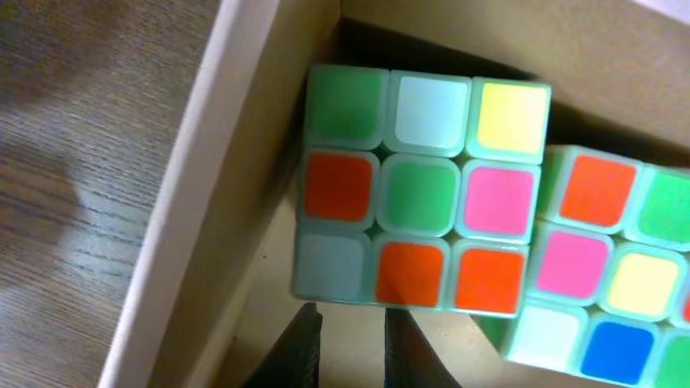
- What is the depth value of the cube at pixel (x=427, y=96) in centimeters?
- Around 7.9 cm.
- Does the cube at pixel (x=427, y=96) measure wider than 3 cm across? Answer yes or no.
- No.
